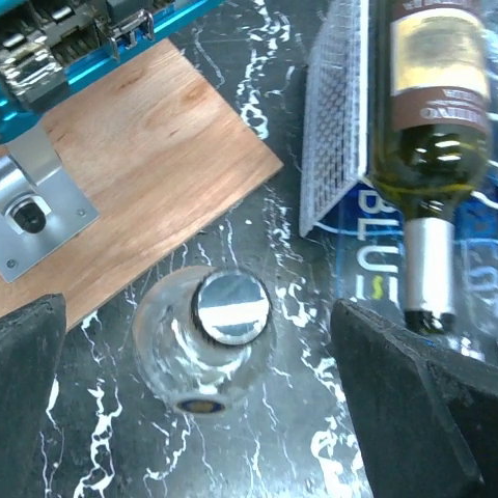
Q1. Based on the photo, which is closer to the gripper's fingertips: the metal bracket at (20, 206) or the wooden board at (164, 156)?
A1. the metal bracket

Q2. Across the image, toward the small labelled bottle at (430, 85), which way does the wooden board at (164, 156) need to go? Left or right?
A2. right

Q3. If the small labelled bottle were slid to the metal bracket, which way would it move in the image, down or up?
A3. down

